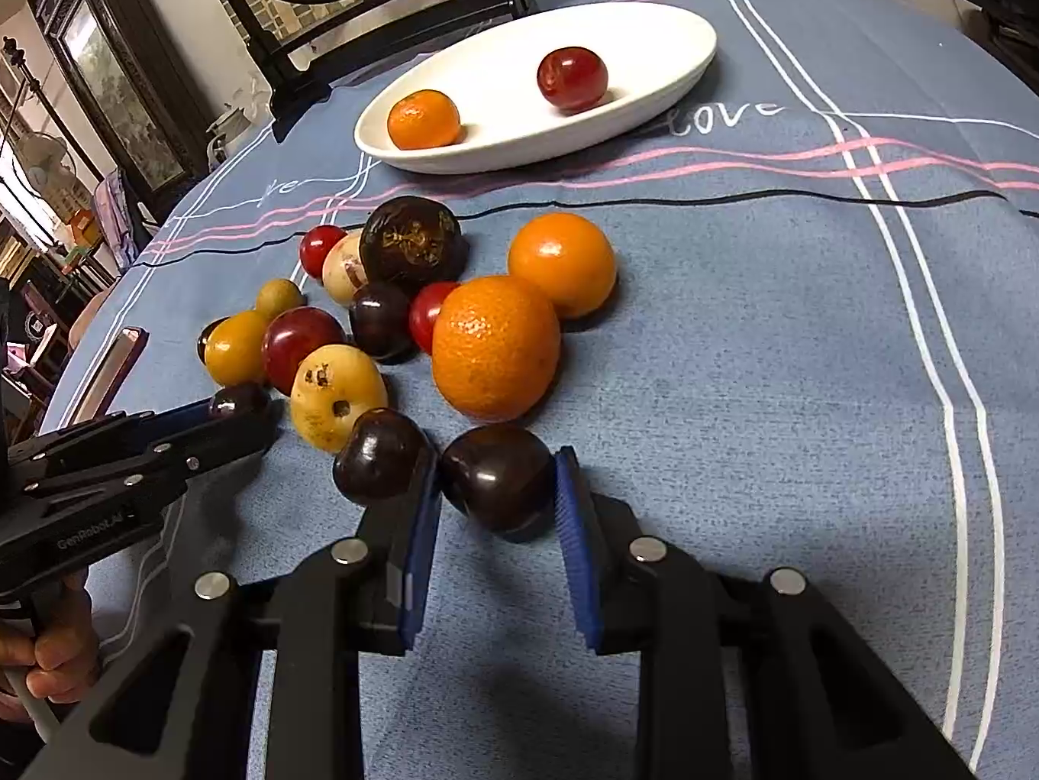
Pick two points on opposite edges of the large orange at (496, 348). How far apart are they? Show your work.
Physical span ≈ 3.7 cm
Edge pixels: (432, 344), (559, 352)
Span in pixels = √((559 - 432)² + (352 - 344)²) = 127 px
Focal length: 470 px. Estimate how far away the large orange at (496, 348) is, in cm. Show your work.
Depth = focal length × physical span / span in pixels = 470 × 3.7 / 127 = 13.7 cm
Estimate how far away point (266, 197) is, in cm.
38.6
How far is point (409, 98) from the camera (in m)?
0.26
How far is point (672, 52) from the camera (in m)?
0.26
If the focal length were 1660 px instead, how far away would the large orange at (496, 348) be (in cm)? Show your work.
Depth = focal length × physical span / span in pixels = 1660 × 3.7 / 127 = 48.4 cm
